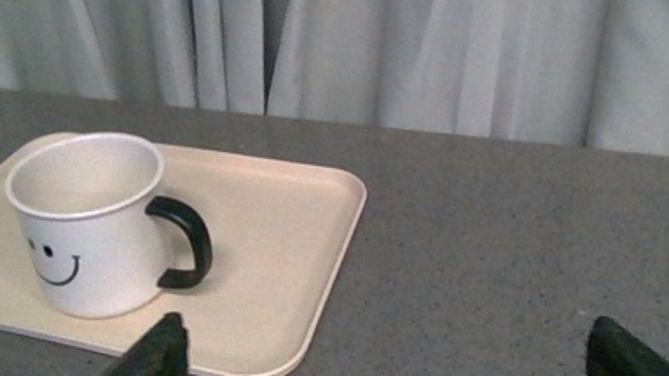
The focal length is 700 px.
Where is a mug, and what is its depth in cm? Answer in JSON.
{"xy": [95, 224], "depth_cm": 39.0}
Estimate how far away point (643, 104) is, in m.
0.574
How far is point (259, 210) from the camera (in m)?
0.542
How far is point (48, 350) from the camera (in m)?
0.418
